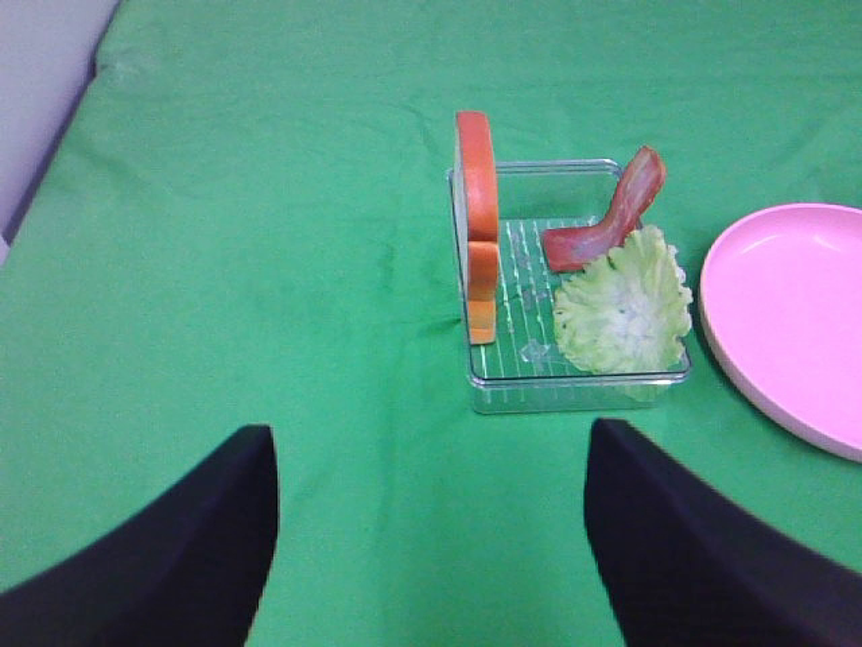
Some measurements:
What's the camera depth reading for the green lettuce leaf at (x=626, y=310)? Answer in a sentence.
The green lettuce leaf at (x=626, y=310) lies at roughly 46.1 centimeters from the camera.

